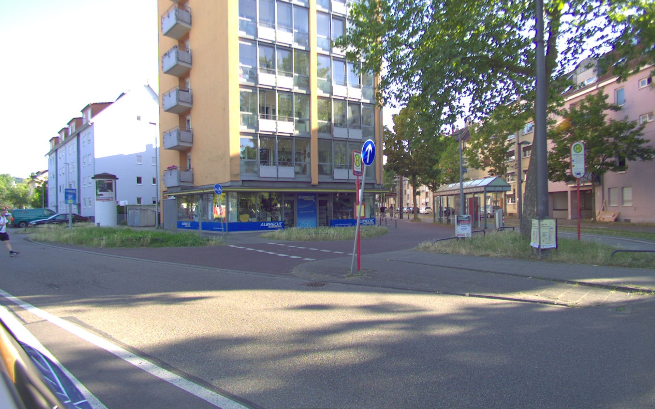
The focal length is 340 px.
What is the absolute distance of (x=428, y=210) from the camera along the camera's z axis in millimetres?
66306

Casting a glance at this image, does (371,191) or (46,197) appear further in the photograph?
(46,197)

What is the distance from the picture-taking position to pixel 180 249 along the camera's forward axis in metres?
14.1

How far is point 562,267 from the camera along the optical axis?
8.84 m

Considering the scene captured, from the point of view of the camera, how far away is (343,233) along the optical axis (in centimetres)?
1824

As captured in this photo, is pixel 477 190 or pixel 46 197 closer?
pixel 477 190

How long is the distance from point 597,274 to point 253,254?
10.1m

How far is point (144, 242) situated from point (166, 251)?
1992 mm

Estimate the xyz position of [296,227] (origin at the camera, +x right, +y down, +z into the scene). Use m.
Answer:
(-1.75, 1.55, 22.85)

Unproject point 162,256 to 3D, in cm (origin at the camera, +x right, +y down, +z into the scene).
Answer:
(-576, 184, 1223)

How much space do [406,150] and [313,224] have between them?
12.9 m

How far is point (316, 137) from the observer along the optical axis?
2207 centimetres

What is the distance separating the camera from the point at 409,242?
15551 millimetres

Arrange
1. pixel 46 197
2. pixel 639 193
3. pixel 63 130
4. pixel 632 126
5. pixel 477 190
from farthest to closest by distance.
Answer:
pixel 46 197 → pixel 63 130 → pixel 639 193 → pixel 632 126 → pixel 477 190

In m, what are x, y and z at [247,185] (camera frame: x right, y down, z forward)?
(-4.50, -1.04, 20.33)

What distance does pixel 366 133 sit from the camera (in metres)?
24.5

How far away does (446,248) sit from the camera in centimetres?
1244

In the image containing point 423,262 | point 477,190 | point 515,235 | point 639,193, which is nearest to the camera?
point 423,262

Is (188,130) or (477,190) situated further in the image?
(188,130)

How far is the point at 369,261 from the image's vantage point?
1052 centimetres

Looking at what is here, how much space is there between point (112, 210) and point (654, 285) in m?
28.5

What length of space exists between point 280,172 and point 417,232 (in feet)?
29.4

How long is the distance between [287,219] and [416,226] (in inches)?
391
